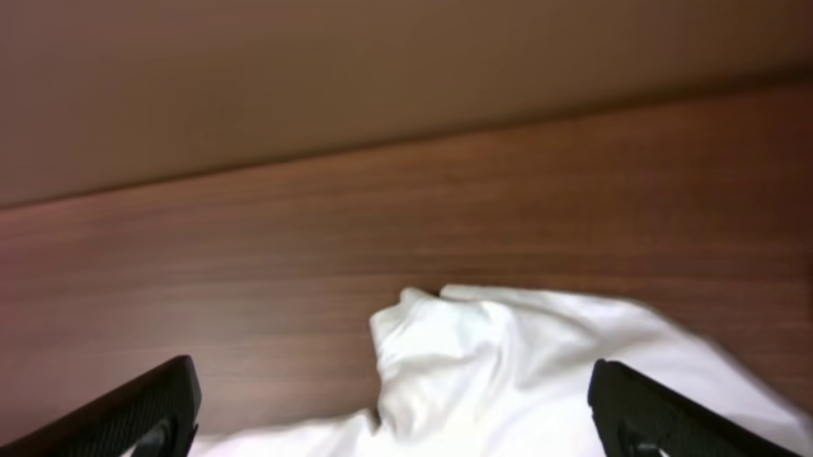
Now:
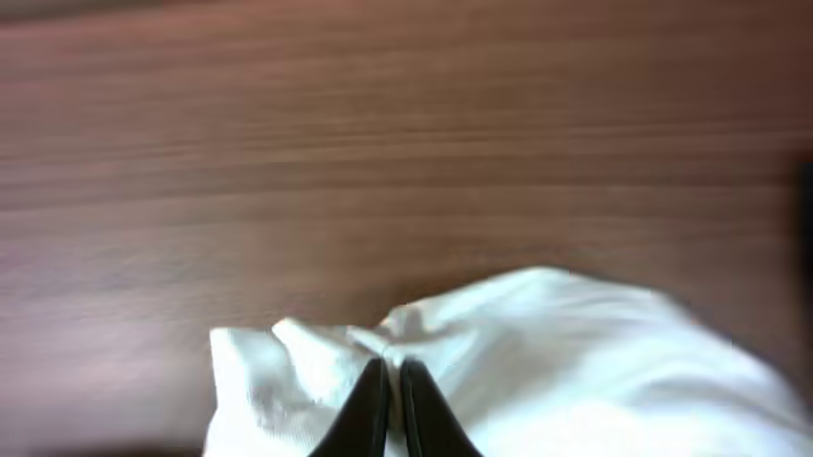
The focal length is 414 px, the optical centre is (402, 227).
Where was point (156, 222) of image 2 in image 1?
[335, 292]
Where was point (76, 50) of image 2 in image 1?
[290, 179]
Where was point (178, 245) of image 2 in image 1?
[349, 307]
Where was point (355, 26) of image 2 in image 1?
[467, 160]
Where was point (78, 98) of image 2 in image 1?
[290, 210]
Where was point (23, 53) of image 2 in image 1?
[261, 182]
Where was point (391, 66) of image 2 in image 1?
[492, 188]
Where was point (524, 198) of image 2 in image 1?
[591, 285]
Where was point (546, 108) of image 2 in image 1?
[608, 217]
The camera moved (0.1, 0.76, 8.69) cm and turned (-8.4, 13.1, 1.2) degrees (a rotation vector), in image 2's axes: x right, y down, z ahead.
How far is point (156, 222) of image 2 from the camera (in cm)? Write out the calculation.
Match in image 1: (335, 292)
Lens distortion: small
Corrected for the turn = (335, 292) rotated by (8.4, -13.1, -1.2) degrees = (235, 235)
Disparity in x = 235 - 156 = 79 px
Pixels from centre = 235 - 402 = -167 px
Depth = (focal length · move right - pixels from centre · move ahead) / disparity = (414 · 0.1 - (-167) · 8.69) / 79 = (41.4 - (-1451.23)) / 79 = 1492.63 / 79 = 18.9 cm
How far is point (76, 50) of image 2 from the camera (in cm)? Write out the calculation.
Match in image 1: (290, 179)
Lens distortion: small
Corrected for the turn = (290, 179) rotated by (8.4, -13.1, -1.2) degrees = (172, 112)
Disparity in x = 172 - 76 = 96 px
Pixels from centre = 172 - 402 = -230 px
Depth = (focal length · move right - pixels from centre · move ahead) / disparity = (414 · 0.1 - (-230) · 8.69) / 96 = (41.4 - (-1998.7)) / 96 = 2040.1 / 96 = 21.3 cm
